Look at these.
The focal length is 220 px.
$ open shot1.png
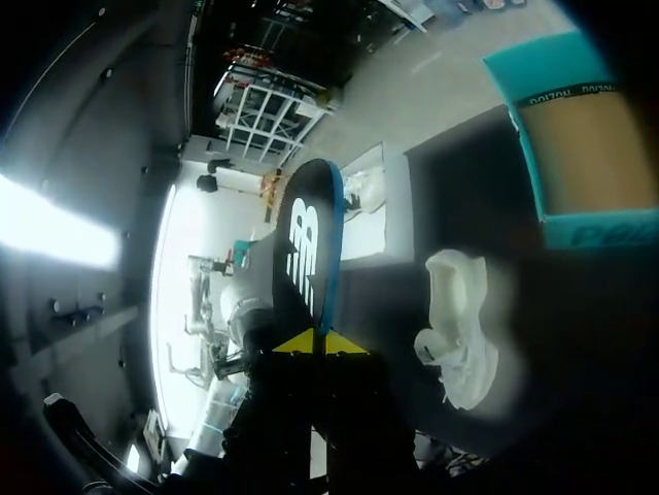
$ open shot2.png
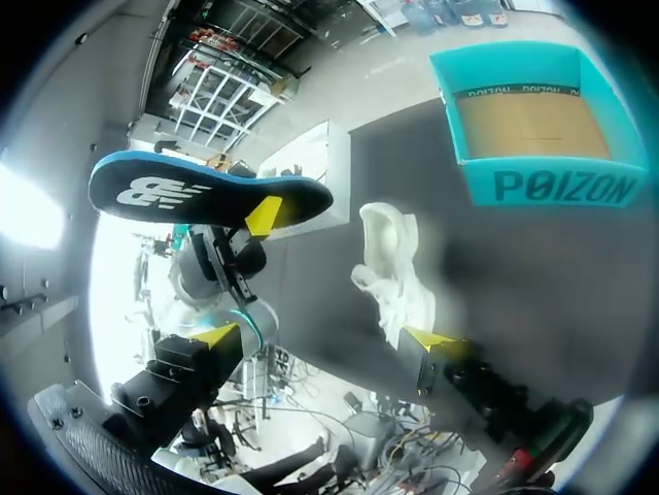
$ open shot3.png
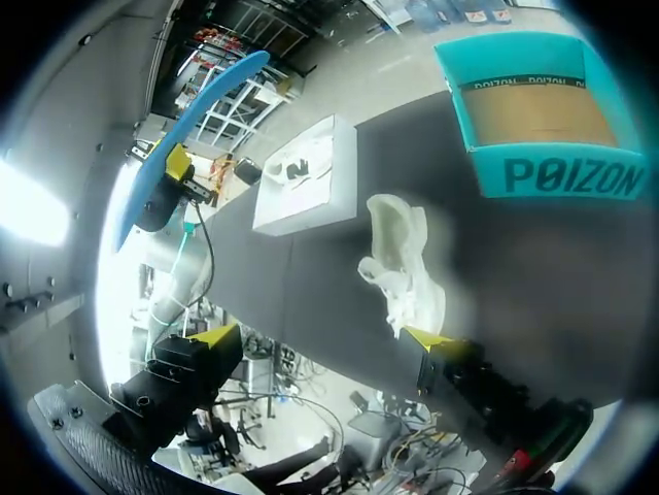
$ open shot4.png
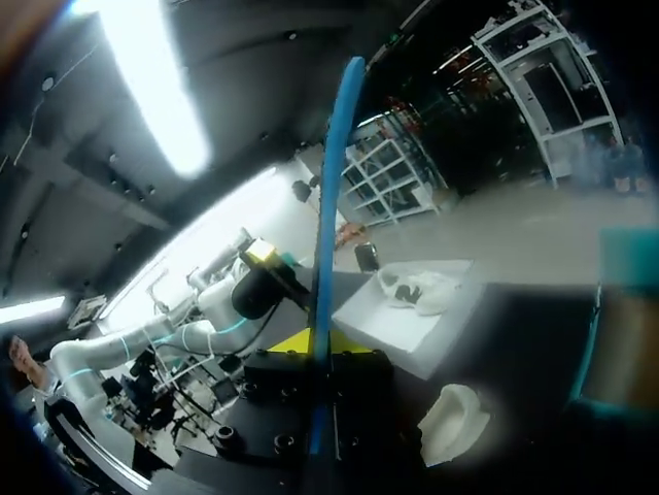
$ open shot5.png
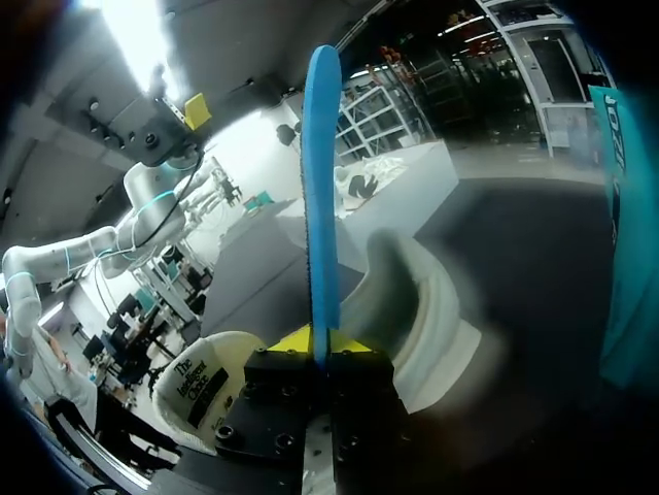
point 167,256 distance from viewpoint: 3.10 m
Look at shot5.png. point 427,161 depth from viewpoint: 0.32 m
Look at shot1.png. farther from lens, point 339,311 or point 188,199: Point 188,199
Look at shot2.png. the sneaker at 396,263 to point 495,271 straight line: 0.19 m
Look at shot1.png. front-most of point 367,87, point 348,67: Point 367,87
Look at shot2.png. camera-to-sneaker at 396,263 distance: 0.34 m
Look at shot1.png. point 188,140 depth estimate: 3.90 m
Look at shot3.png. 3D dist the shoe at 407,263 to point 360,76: 2.38 m
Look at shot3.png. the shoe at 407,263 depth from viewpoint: 0.32 m
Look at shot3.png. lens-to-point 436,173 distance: 0.39 m
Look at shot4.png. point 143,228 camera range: 3.66 m
